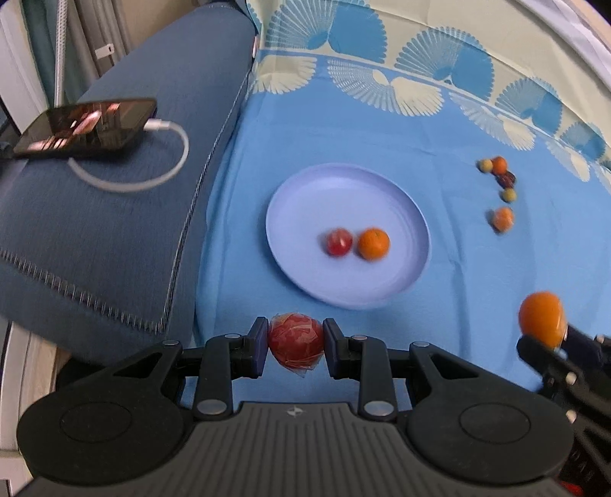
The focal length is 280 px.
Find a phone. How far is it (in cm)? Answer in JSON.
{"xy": [86, 128], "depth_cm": 18.3}
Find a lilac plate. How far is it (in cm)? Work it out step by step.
Position in the image: (305, 191)
Edge pixels: (283, 182), (407, 287)
Size in the image = √((407 - 283)² + (287 - 182)²) = 162 px
Actual size ≈ 19.6 cm
Distance from the camera = focal length × actual size / size in the image = 280 × 19.6 / 162 = 33.9 cm
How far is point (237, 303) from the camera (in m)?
0.29
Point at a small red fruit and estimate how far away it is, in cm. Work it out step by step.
Position in the image: (338, 242)
Edge pixels: (323, 242), (353, 242)
Size in the image = 353 - 323 = 30 px
Actual size ≈ 3.4 cm
Distance from the camera = focal length × actual size / size in the image = 280 × 3.4 / 30 = 31.7 cm
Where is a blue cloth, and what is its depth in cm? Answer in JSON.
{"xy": [324, 134], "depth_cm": 44.3}
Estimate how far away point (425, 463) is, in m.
0.04
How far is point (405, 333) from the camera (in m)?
0.29
